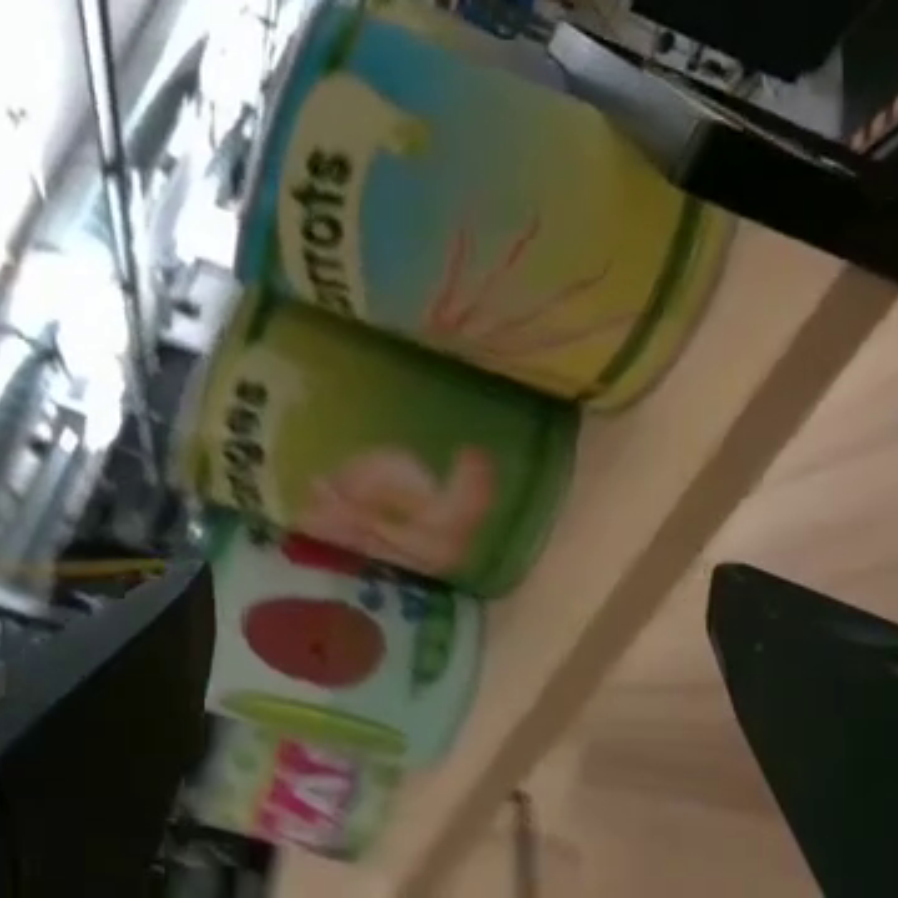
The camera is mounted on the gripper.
| jaw tip to the can at (462, 213) distance | 0.088 m |
